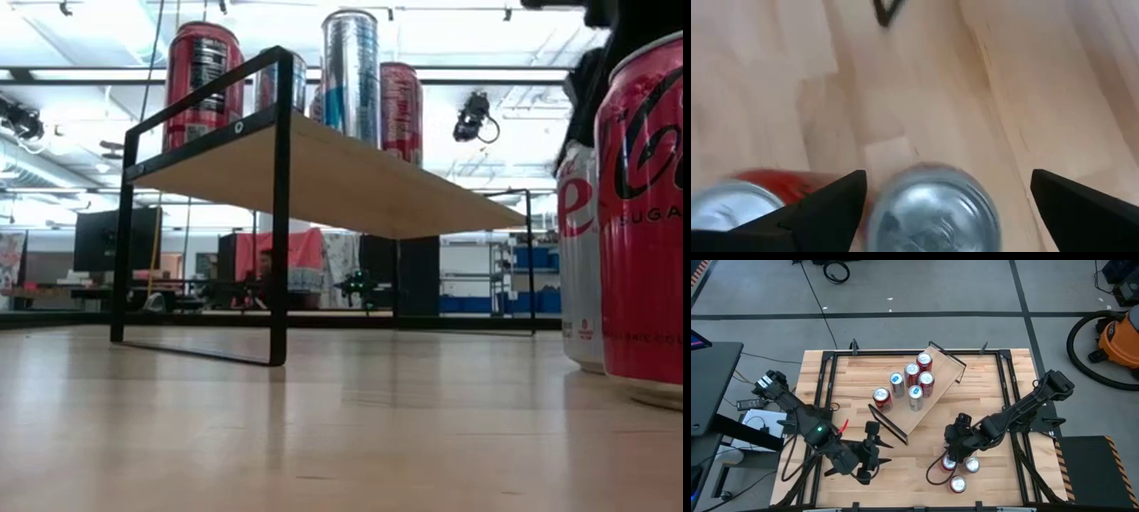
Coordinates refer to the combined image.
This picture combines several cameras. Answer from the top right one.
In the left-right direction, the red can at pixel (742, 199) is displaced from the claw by 9cm to the left.
